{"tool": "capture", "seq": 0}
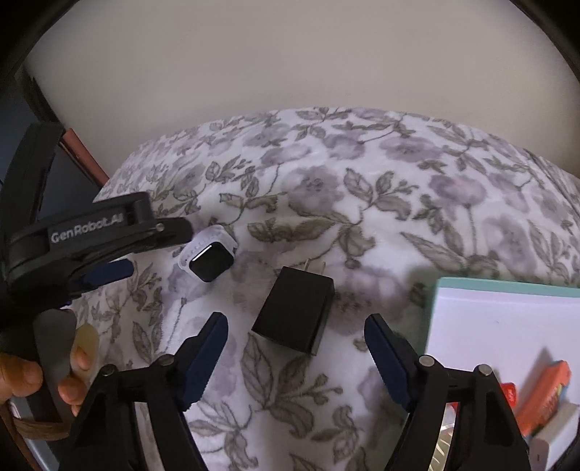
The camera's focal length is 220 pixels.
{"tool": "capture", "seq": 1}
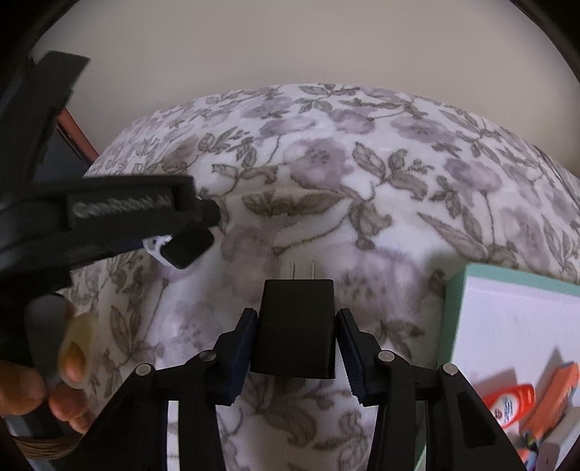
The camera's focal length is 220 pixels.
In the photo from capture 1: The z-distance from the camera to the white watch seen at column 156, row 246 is 0.130 m.
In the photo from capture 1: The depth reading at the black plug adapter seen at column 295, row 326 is 0.107 m.
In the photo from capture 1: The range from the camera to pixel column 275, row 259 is 0.154 m.
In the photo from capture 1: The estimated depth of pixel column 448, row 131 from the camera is 0.181 m.
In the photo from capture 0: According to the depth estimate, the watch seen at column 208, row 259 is 0.183 m from the camera.
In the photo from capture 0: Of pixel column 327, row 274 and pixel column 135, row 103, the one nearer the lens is pixel column 327, row 274.
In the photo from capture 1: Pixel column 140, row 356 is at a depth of 0.139 m.
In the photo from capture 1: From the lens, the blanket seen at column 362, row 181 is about 0.168 m away.
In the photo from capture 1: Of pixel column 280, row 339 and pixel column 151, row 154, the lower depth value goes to pixel column 280, row 339.
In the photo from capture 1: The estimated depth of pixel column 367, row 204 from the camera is 0.151 m.
